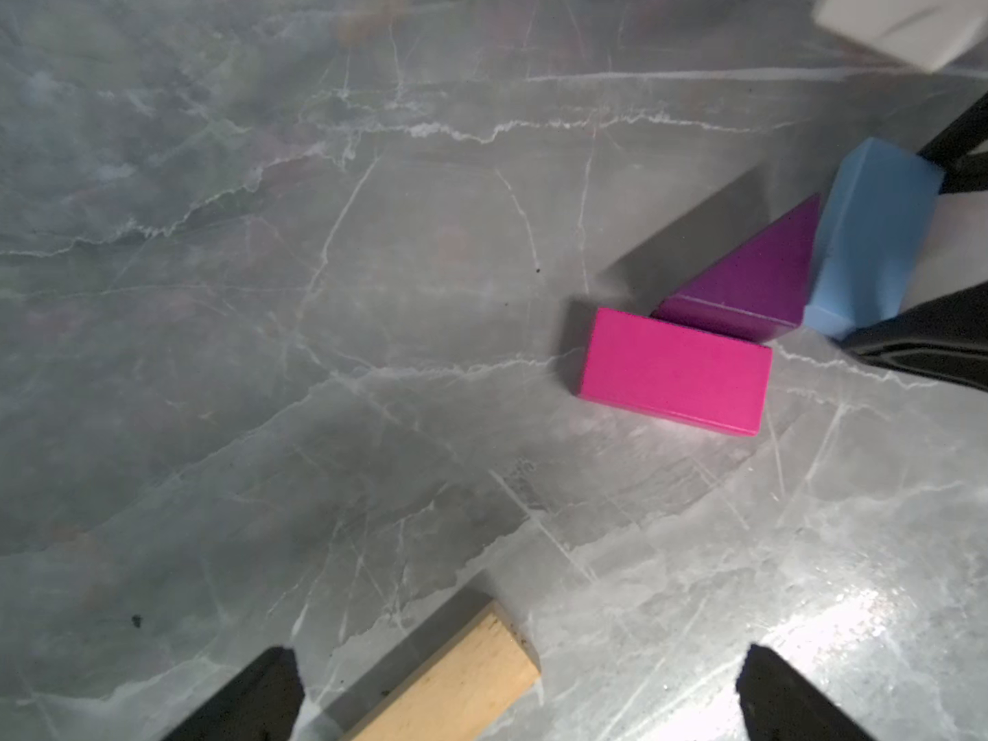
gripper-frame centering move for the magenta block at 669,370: 47 mm right / 29 mm up
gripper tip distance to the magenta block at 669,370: 98 mm
